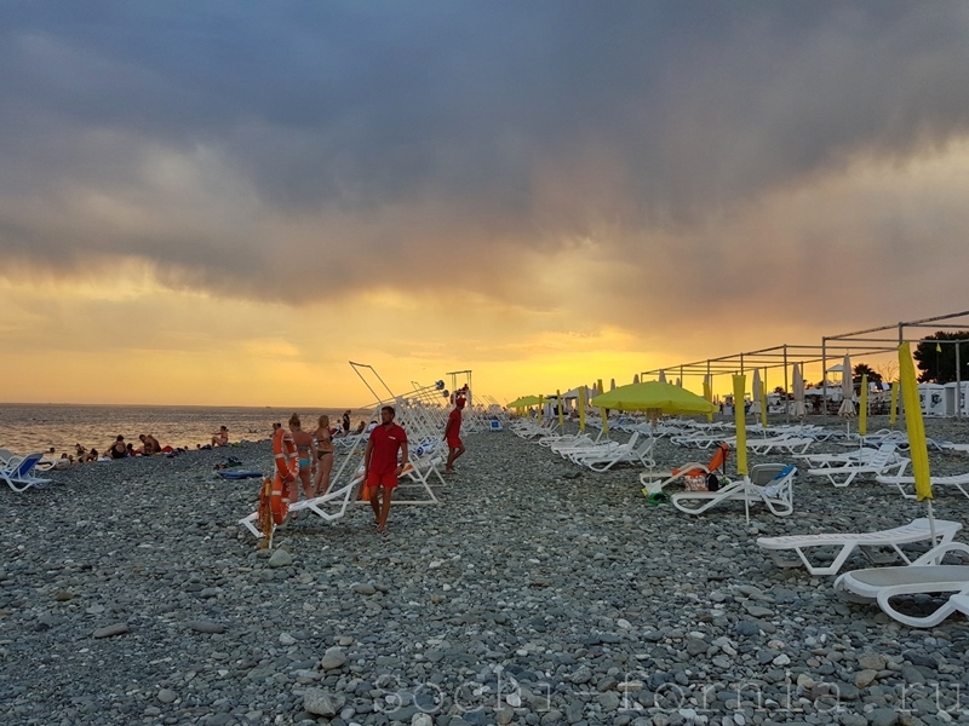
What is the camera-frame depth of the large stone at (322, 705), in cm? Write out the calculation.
Edges: (302, 703), (336, 703)
Physical size across the view ≈ 17.9 cm
Apparent size = 336 - 302 = 34 px
Focal length ≈ 670 px
Distance = focal length * physical size / apparent size = 670 * 17.9 / 34 = 352.7 cm
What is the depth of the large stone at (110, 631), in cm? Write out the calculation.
Edges: (92, 636), (128, 627)
Physical size across the view ≈ 27.2 cm
Apparent size = sqrt((128 - 92)^2 + (636 - 627)^2) = 37 px
Distance = focal length * physical size / apparent size = 670 * 27.2 / 37 = 492.5 cm
